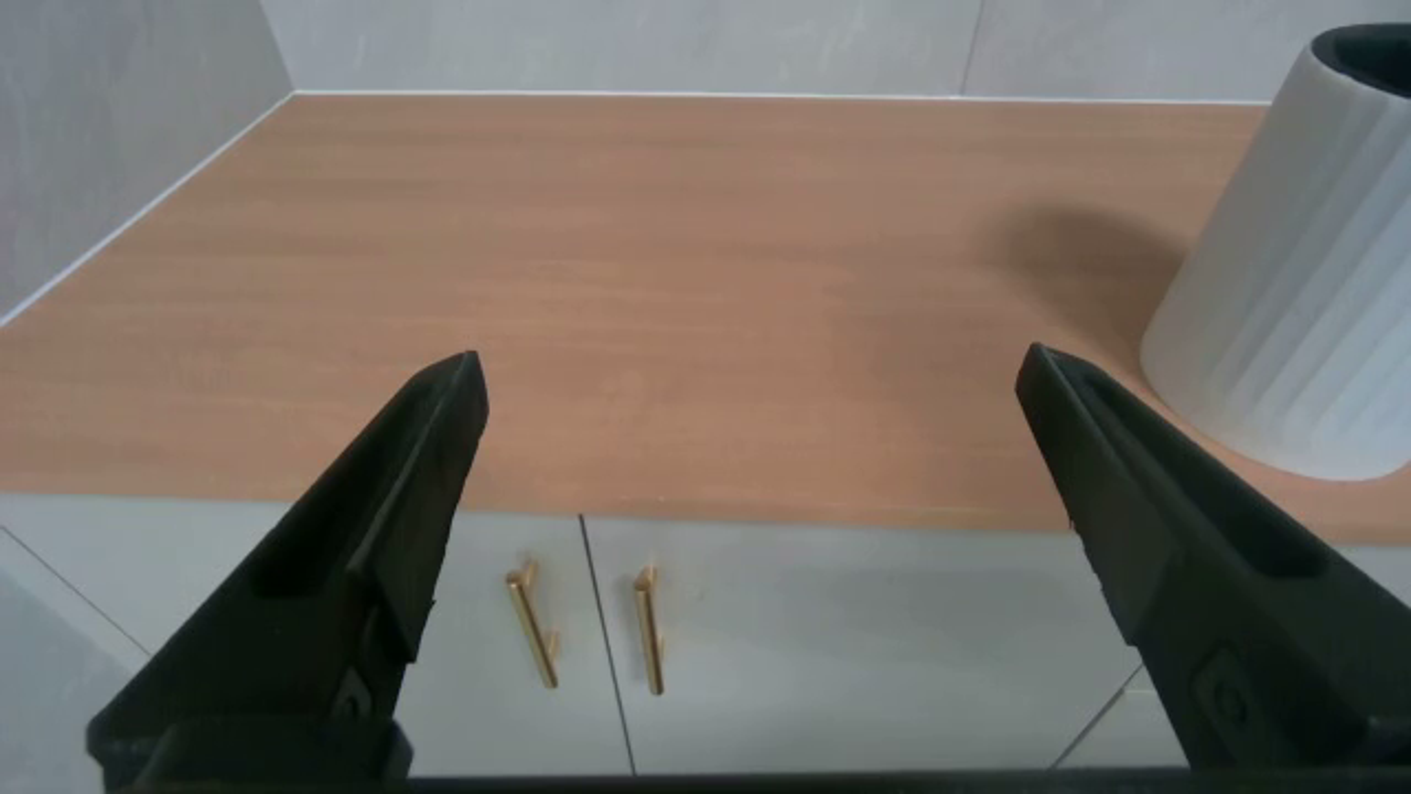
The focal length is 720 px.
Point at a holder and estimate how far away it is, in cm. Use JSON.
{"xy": [1301, 287], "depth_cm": 36.9}
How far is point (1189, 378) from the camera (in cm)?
44.0
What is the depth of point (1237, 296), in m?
0.400
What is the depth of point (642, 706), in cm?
66.3
